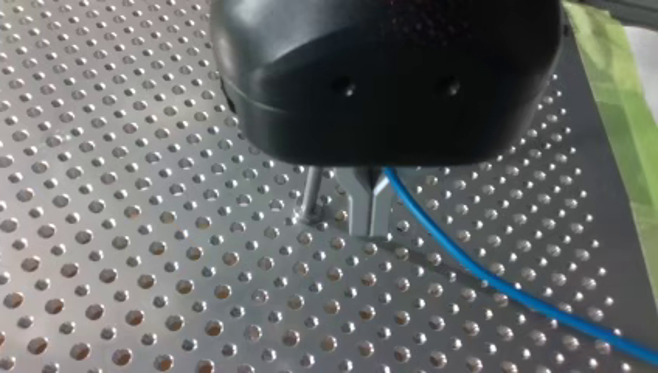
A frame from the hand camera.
1. Please report the distance between the lens and the thin upright post near x=311, y=193. Answer in centimeters.
26.9
2. For the spot at x=641, y=297 and the spot at x=615, y=101, whose distance to the camera is larger?
spot at x=615, y=101
3. Does the spot at x=199, y=53 sit beyond the 70 cm mark from the camera? Write 1 for yes and 0 for no.
0
